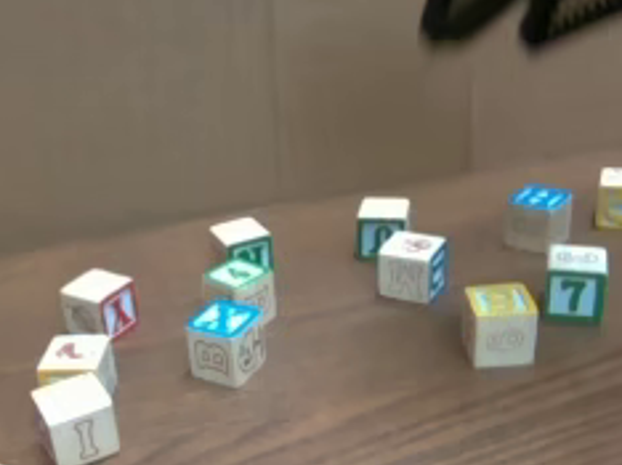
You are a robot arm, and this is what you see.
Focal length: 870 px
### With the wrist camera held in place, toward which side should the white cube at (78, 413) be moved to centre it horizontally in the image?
Right

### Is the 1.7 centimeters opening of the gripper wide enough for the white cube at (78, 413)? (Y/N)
N

